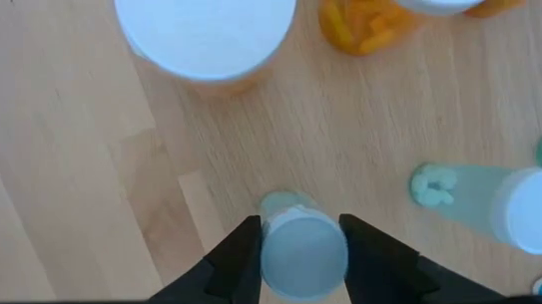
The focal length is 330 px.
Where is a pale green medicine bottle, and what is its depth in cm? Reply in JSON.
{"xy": [520, 205], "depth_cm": 9.8}
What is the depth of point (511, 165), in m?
0.161
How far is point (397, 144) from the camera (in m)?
0.155
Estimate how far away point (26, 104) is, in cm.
27.4
